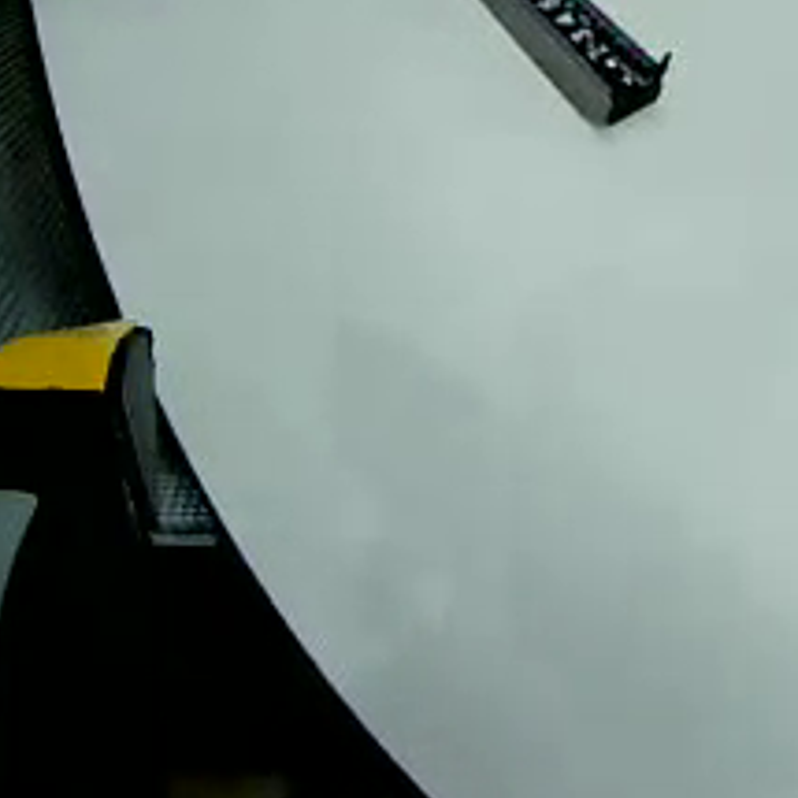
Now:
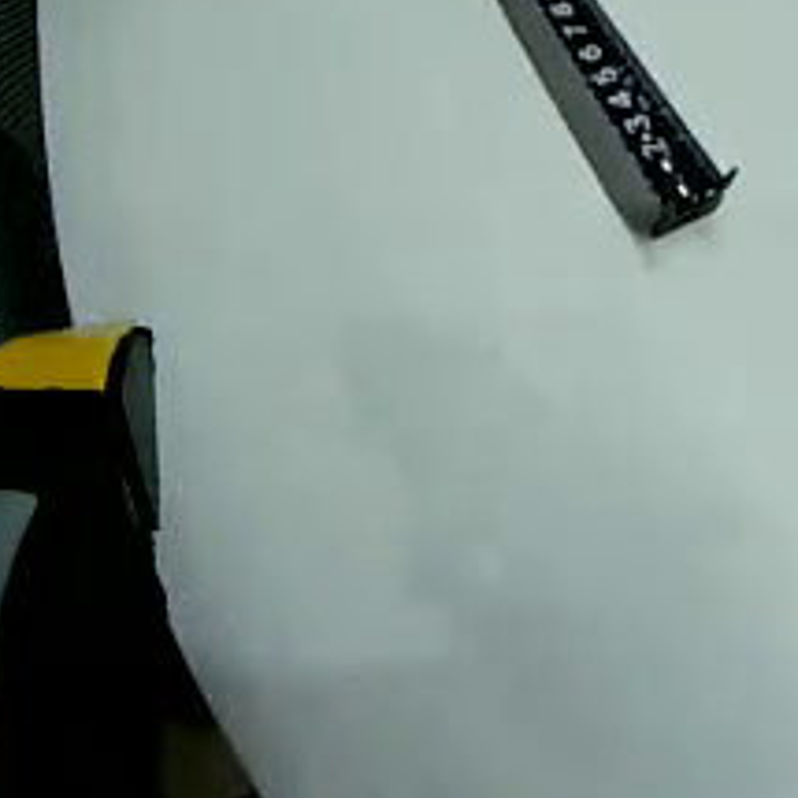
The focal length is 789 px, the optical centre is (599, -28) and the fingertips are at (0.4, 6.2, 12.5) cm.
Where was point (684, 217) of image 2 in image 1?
[632, 105]
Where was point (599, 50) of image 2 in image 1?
out of view
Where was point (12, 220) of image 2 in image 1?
[24, 204]
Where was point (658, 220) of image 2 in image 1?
[611, 113]
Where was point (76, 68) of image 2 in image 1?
[70, 76]
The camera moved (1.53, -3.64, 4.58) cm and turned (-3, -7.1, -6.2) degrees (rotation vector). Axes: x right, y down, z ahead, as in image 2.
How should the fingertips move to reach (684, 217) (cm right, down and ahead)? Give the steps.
Same point in image 1: (632, 105)
Lens distortion: small
Without the rotation = (632, 105) rotated by (3, 7.1, 6.2) degrees = (718, 72)
Disparity in y = 72 − 217 = -145 px
Pixels from centre = 72 − (-28) = 100 px
Depth = (focal length × move down − pixels from centre × move ahead) ÷ disparity = (789 × (-3.64) − 100 × 4.58) ÷ (-145) = (-2871.96 − 458) ÷ (-145) = -3329.96 ÷ (-145) = 23.0 cm
Right of the camera ≈ 2.6 cm
Down from the camera ≈ 7.4 cm
Offset = (right, down, depth) − fingertips = (2.6, 7.4, 23.0) − (0.4, 6.2, 12.5) = (2.2, 1.2, 10.5) cm
Is that point where the fingertips would close? no
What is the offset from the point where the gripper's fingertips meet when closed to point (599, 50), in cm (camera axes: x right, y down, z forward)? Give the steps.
Same point in image 1: out of view, so can't triangulate
Depth ≈ 25.5 cm
Right of the camera = (x − centre x) × depth ÷ focal length = (599 − 599) × 25.5 ÷ 789 = 0.0 cm
Down from the camera = (y − centre y) × depth ÷ focal length = (50 − (-28)) × 25.5 ÷ 789 = 2.5 cm
Offset = (right, down, depth) − fingertips = (0.0, 2.5, 25.5) − (0.4, 6.2, 12.5) = (-0.4, -3.7, 13.0) cm
Is that point where the fingertips would close? no
